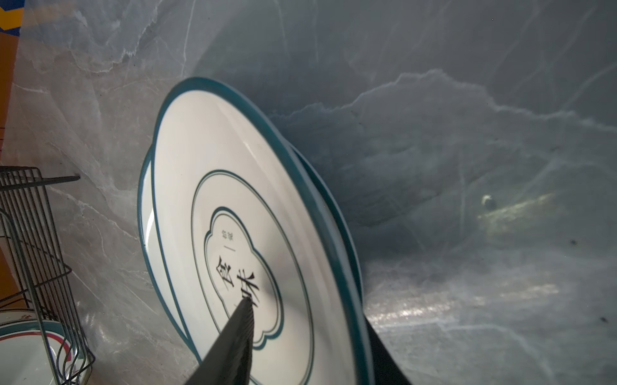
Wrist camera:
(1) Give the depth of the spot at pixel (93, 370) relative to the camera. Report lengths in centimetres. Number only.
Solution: 37.8
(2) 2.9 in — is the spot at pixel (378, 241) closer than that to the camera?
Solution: No
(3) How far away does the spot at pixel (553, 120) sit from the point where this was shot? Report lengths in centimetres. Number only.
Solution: 7.5
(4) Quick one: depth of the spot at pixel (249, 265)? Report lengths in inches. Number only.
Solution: 4.6
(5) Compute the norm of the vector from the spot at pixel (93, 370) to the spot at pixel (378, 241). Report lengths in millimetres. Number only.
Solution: 557
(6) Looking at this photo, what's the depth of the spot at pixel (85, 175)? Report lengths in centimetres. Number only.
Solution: 24.8
